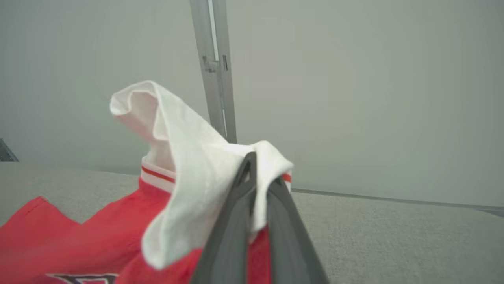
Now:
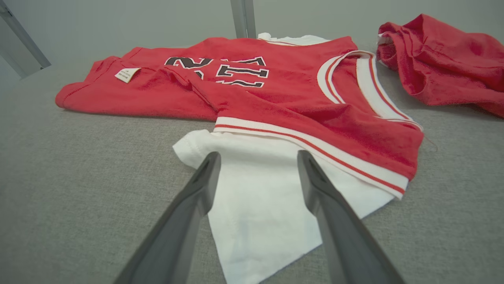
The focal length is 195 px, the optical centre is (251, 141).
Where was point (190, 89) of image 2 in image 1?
out of view
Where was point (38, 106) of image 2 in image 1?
out of view
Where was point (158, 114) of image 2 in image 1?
out of view
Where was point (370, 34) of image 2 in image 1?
[371, 152]
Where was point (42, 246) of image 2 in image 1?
out of view
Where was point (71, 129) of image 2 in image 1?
out of view
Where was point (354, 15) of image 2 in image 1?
[353, 132]
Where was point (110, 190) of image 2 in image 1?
out of view
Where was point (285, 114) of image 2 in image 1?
out of view
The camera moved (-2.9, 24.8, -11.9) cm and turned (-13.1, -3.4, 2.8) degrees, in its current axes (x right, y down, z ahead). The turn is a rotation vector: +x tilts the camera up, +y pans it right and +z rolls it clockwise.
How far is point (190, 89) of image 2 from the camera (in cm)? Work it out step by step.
Same point in image 1: out of view, so can't triangulate
Estimated depth ≈ 22.8 cm
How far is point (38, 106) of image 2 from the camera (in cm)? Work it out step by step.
Same point in image 1: out of view, so can't triangulate
Estimated depth ≈ 29.7 cm
